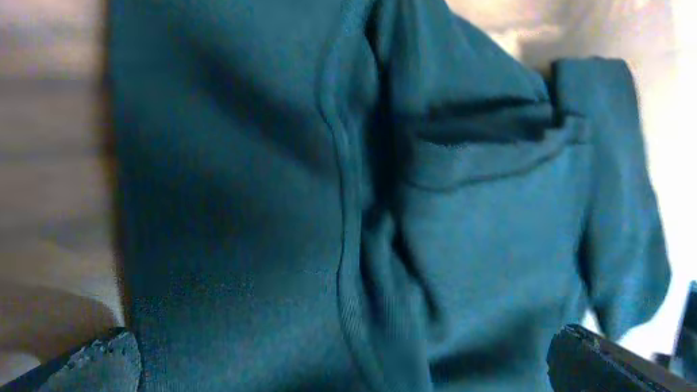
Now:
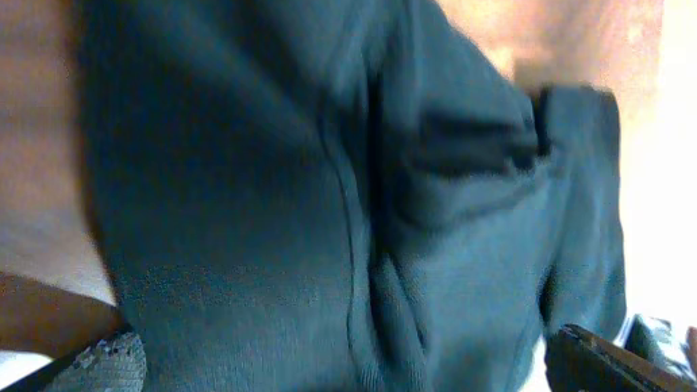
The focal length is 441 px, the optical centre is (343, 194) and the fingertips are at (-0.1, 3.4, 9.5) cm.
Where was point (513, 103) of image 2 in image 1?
[524, 79]
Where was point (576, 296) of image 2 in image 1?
[612, 255]
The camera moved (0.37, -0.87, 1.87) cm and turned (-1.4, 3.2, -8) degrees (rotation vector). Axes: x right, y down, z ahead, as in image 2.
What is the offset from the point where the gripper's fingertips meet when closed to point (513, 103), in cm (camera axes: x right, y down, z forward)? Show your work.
In image 1: (524, 79)
Lens distortion: small
With the camera's turn undone = (524, 79) rotated by (1.4, -3.2, 8) degrees = (511, 94)
Shift in y = 94 - 103 = -9 px, too small to triangulate
Depth ≈ 21.4 cm
Right of the camera = (x - centre x) * depth / focal length = (513 - 343) * 21.4 / 441 = 8.2 cm
Down from the camera = (y - centre y) * depth / focal length = (103 - 194) * 21.4 / 441 = -4.4 cm
Offset = (right, down, depth) - fingertips = (8.2, -4.4, 21.4) - (-0.1, 3.4, 9.5) = (8.3, -7.8, 11.9) cm
Between the fingers? no
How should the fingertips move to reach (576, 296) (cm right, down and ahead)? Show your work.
In image 1: (612, 255)
Lens distortion: small
With the camera's turn undone = (612, 255) rotated by (1.4, -3.2, 8) degrees = (569, 276)
Shift in y = 276 - 296 = -20 px
Pixels from centre = 276 - 194 = 82 px
Depth = (focal length * move down - pixels from centre * move ahead) / shift = (441 * (-0.87) - 82 * 1.87) / (-20) = (-383.67 - 153.34) / (-20) = -537.01 / (-20) = 26.9 cm
Right of the camera = (x - centre x) * depth / focal length = (576 - 343) * 26.9 / 441 = 14.2 cm
Down from the camera = (y - centre y) * depth / focal length = (296 - 194) * 26.9 / 441 = 6.2 cm
Offset = (right, down, depth) - fingertips = (14.2, 6.2, 26.9) - (-0.1, 3.4, 9.5) = (14.3, 2.8, 17.4) cm
Between the fingers? no
